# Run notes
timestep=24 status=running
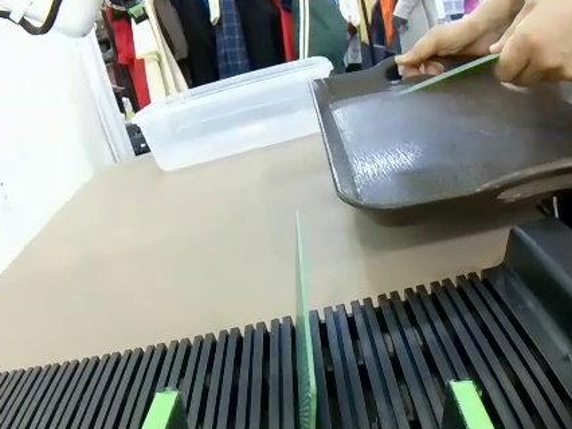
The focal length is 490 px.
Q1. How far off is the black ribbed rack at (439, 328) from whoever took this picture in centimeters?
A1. about 23.3 cm

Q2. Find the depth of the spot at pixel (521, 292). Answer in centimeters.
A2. about 23.8 cm

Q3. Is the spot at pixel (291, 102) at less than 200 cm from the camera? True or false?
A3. true

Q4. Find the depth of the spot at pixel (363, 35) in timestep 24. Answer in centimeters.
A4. about 342.9 cm

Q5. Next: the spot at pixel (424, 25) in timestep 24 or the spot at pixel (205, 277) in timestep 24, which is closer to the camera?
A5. the spot at pixel (205, 277) in timestep 24

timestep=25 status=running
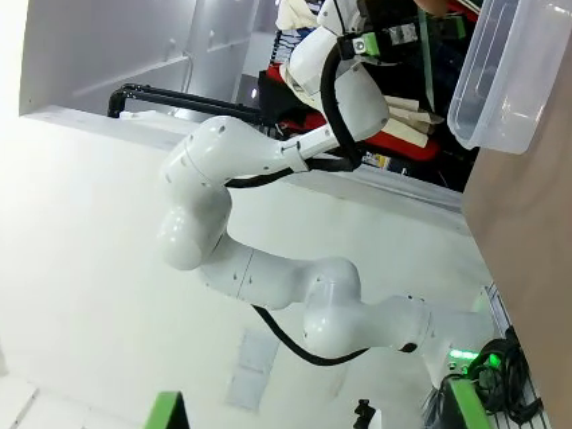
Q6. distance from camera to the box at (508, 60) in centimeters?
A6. about 62.6 cm

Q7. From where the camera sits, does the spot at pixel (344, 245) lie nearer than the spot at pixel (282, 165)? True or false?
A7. false

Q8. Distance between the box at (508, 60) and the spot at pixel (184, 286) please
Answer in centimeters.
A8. about 192.5 cm

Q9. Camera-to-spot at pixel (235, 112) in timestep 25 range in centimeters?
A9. about 227.1 cm

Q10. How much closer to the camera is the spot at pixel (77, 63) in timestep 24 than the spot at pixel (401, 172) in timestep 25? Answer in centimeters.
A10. 49.3 cm

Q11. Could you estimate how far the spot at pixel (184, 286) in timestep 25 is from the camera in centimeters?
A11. about 227.9 cm

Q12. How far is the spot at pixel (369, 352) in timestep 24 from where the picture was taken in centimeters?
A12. about 23.3 cm

